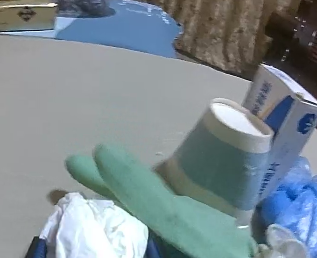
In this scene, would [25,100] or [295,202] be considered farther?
[25,100]

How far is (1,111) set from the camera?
25.2cm

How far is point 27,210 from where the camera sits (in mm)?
171

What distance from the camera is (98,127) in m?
0.269

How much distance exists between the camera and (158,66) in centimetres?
43.3

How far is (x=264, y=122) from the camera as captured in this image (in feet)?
0.682

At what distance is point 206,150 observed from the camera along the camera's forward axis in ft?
0.641

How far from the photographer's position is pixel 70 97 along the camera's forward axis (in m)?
0.302

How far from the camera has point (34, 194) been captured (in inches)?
7.26

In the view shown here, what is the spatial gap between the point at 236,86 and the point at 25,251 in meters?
0.402

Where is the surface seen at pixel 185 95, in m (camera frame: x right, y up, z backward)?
(0.036, 0.044, -0.373)

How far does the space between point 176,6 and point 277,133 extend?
7.216 feet

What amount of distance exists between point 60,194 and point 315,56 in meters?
1.808

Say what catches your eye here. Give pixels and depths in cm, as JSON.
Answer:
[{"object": "green rubber glove", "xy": [161, 205], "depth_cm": 11.8}, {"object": "bunched blue plastic bag", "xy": [310, 210], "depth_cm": 19.5}, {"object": "paper cup", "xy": [222, 159], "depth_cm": 18.9}, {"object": "crumpled white wad", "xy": [98, 257], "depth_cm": 9.1}]

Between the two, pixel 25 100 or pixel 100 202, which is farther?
pixel 25 100

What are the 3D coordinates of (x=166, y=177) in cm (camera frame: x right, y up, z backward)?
(0.7, -3.9, -23.6)

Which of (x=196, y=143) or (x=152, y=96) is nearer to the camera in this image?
(x=196, y=143)

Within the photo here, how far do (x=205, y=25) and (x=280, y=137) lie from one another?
6.945ft
